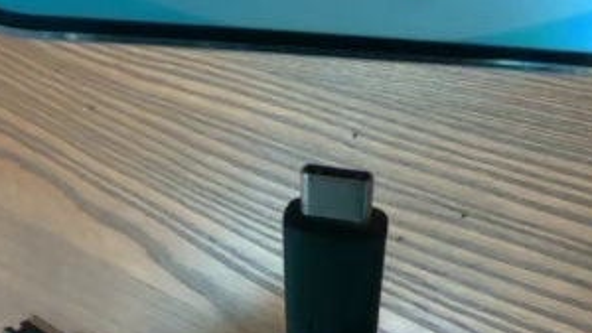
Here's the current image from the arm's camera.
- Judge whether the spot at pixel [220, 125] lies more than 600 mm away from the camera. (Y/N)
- N.
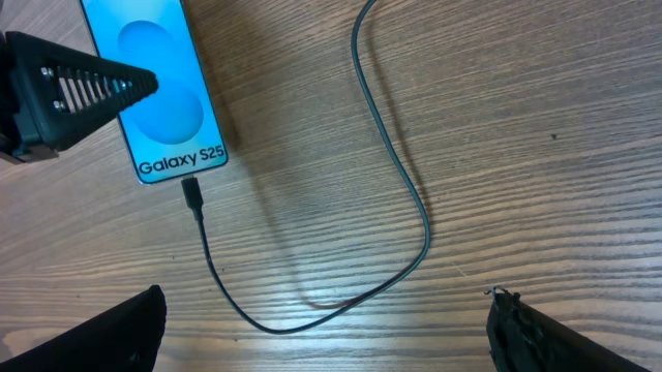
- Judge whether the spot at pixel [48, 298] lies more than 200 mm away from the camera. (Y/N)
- Y.
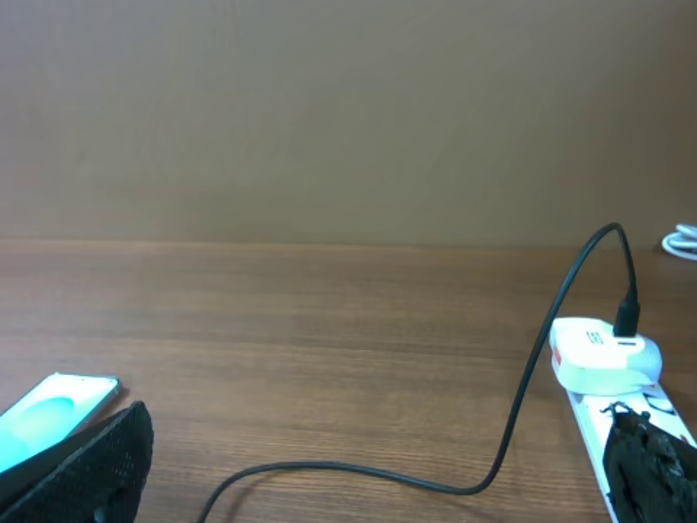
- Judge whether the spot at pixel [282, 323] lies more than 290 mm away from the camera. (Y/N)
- Y.
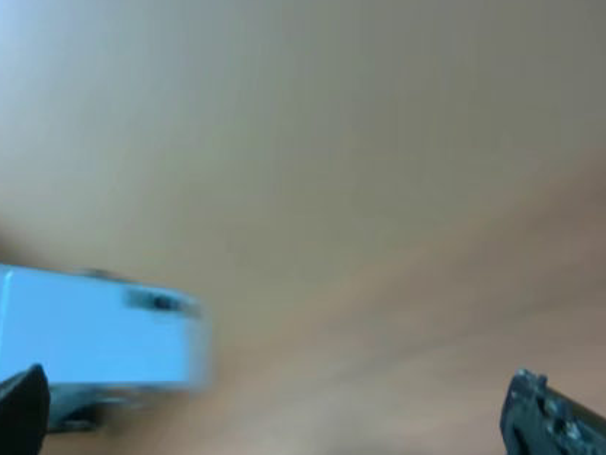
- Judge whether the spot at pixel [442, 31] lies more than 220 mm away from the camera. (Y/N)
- Y.
